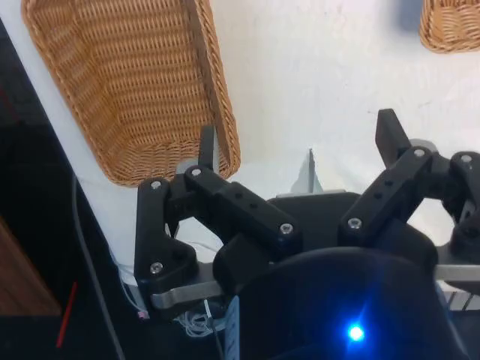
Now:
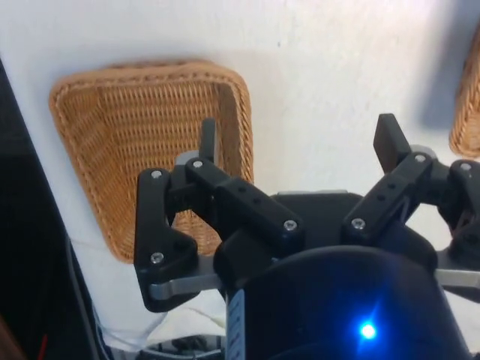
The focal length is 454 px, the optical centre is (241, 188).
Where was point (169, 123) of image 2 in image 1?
[144, 38]
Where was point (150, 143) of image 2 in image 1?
[129, 62]
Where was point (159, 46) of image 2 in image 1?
out of view
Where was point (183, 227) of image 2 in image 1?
[173, 152]
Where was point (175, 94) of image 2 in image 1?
[145, 6]
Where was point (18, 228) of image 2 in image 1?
[51, 187]
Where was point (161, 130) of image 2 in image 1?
[137, 47]
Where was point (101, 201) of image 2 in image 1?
[87, 119]
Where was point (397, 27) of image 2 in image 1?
out of view
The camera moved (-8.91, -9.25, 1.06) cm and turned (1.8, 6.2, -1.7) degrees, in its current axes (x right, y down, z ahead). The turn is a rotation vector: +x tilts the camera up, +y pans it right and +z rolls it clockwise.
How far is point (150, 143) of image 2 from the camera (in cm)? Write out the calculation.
In image 1: (129, 62)
Lens distortion: small
With the camera's turn undone = (129, 62) rotated by (-1.8, -6.2, 1.7) degrees = (80, 69)
Parallax in y = 69 - 143 = -74 px
Pixels from centre = 69 - 188 = -119 px
Depth = (focal length * move down - pixels from centre * move ahead) / parallax = (454 * (-9.25) - (-119) * 1.06) / (-74) = (-4199.5 - (-126.14)) / (-74) = -4073.36 / (-74) = 55.0 cm
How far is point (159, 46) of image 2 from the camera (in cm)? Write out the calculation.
In image 1: out of view, so can't triangulate
Estimated depth: about 48.4 cm
